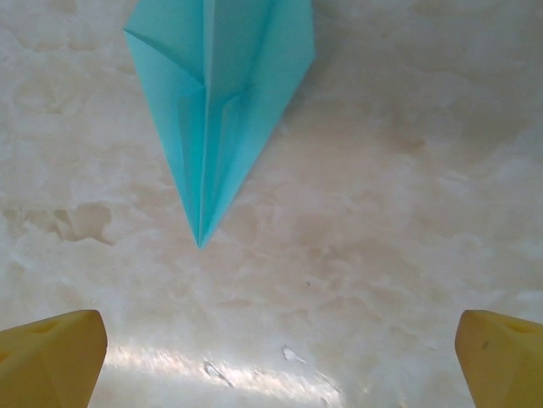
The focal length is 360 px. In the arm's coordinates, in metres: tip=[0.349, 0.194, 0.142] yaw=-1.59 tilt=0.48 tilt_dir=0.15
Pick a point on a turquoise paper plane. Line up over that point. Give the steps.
Turquoise paper plane: at (220, 40)
Where the gripper would land: (298, 254)
Offset right in the image ≈ -0.042 m
Offset up in the image ≈ 0.124 m
Image right, in the arm's axes = (cos(yaw), sin(yaw)) = (cos(-1.59), sin(-1.59)) = (-0.019, -1.000)
Image up, in the arm's axes = (-sin(yaw), cos(yaw)) = (1.000, -0.019)
Move = offset right × image right + offset up × image up = -0.042 × (-0.019, -1.000) + 0.124 × (1.000, -0.019) = (0.125, 0.040) m
Target = tip + move = (0.349, 0.194) + (0.125, 0.040) = (0.474, 0.234) m
Length of the move = √(0.125² + 0.040²) = 0.131 m
Lined up to begin with (within 0.02 m)? 0.131 ≥ 0.02, so no
